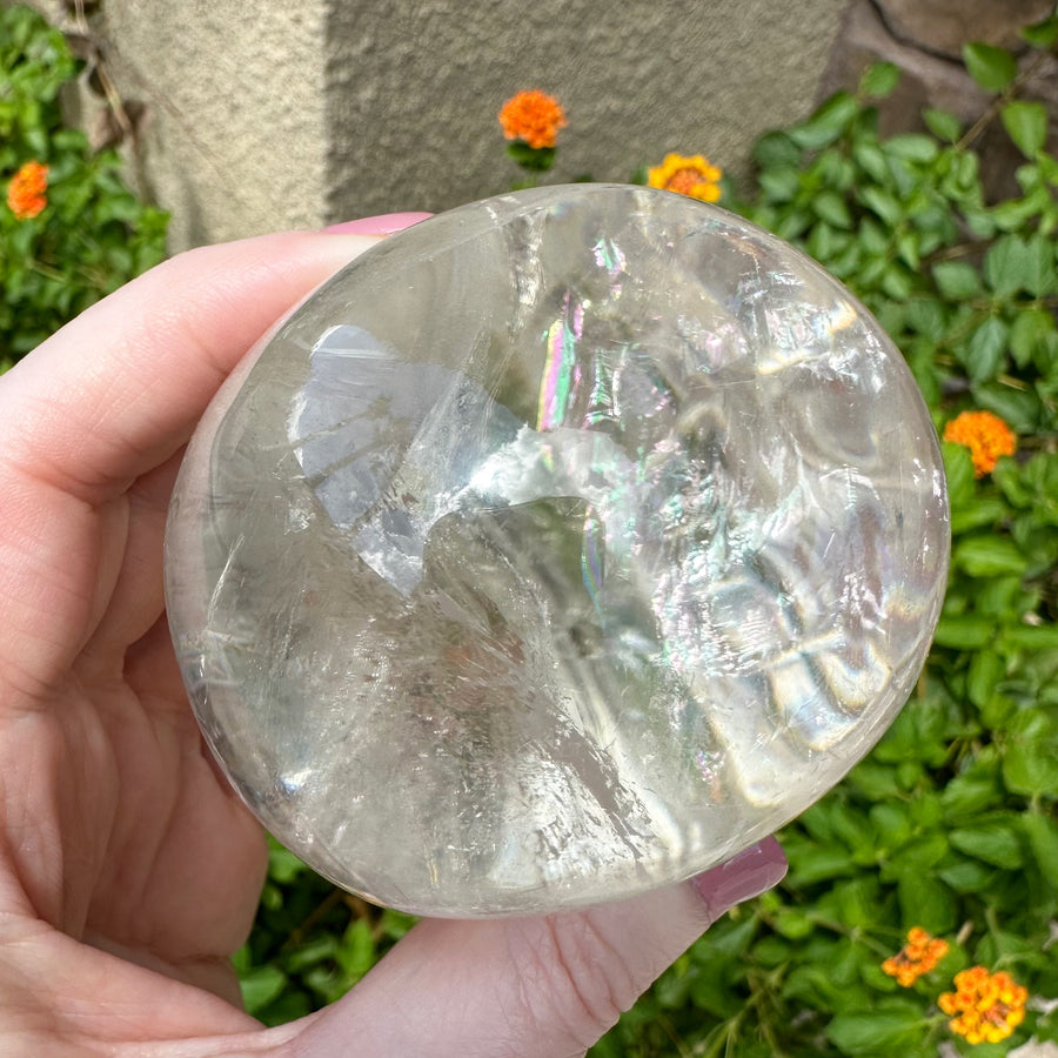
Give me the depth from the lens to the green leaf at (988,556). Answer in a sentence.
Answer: The picture puts the green leaf at (988,556) at a depth of 0.536 m.
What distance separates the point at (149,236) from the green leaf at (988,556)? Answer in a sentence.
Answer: In the real scene, the point at (149,236) and the green leaf at (988,556) are separated by 0.339 m, point to point.
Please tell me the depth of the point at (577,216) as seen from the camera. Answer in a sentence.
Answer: Judging by eye, the point at (577,216) is 0.382 m from the camera.
